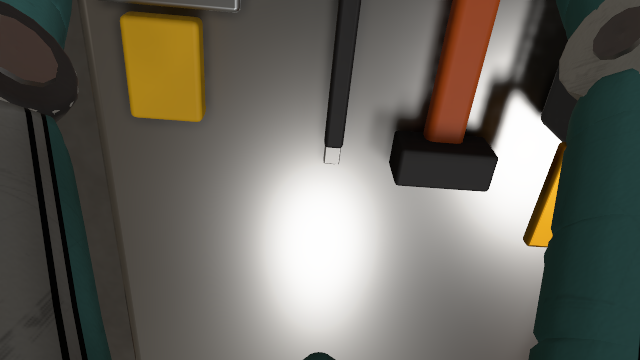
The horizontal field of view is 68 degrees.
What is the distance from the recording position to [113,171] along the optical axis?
37.4 cm

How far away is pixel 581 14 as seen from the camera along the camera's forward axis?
0.220 feet

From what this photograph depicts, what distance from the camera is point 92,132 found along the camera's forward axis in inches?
50.53

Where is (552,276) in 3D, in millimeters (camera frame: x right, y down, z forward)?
(24, 10, 50)

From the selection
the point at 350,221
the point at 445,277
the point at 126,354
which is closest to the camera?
the point at 350,221

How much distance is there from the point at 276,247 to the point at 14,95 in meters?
0.366

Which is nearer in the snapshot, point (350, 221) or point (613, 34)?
point (613, 34)

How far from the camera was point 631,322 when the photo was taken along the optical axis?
41 mm

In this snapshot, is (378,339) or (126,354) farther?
(126,354)

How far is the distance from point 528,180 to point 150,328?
0.373m

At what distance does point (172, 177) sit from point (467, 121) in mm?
229

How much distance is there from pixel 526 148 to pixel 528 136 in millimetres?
10

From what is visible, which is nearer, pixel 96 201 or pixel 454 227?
pixel 454 227

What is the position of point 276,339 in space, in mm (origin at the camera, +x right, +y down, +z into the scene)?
(-43, 159, 474)

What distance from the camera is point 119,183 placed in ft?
1.245

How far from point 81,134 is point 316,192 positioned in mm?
1114

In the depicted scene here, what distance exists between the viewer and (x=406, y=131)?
0.356m

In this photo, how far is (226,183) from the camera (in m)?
0.381

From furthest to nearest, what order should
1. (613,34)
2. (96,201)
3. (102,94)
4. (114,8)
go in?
1. (96,201)
2. (102,94)
3. (114,8)
4. (613,34)

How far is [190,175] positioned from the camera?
0.376 m

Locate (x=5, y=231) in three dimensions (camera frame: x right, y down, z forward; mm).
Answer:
(-30, 5, 45)

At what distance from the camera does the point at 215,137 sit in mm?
360
